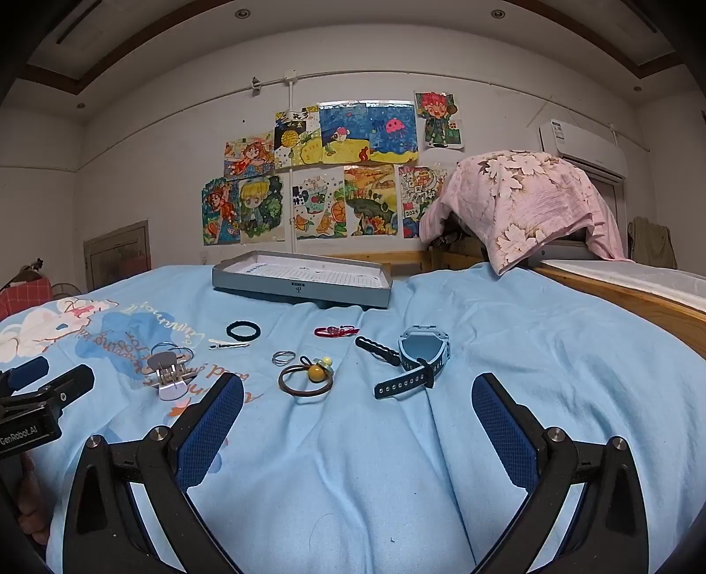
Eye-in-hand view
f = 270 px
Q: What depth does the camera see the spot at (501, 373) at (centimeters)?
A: 20.1 centimeters
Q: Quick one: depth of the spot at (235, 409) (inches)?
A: 3.8 inches
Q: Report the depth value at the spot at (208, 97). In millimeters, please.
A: 1165 millimeters
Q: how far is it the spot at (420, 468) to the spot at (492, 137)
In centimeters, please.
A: 162.2 centimeters
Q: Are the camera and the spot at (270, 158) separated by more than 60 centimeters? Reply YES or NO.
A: YES
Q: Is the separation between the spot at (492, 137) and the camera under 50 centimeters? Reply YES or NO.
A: NO
